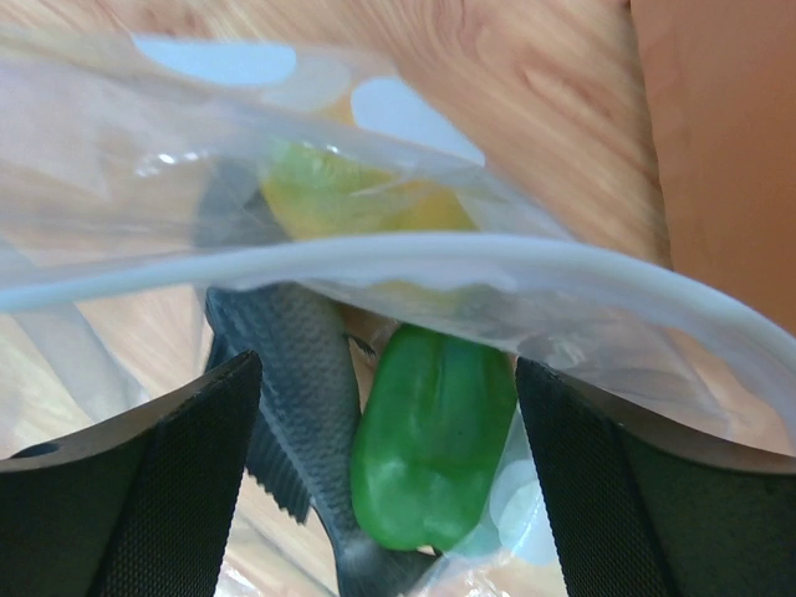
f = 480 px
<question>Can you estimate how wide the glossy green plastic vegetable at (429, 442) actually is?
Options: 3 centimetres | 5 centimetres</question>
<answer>5 centimetres</answer>
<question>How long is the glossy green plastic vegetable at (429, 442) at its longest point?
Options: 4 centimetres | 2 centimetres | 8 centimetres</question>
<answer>8 centimetres</answer>
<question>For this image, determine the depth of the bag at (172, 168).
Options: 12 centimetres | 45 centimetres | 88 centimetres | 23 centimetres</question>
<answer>23 centimetres</answer>
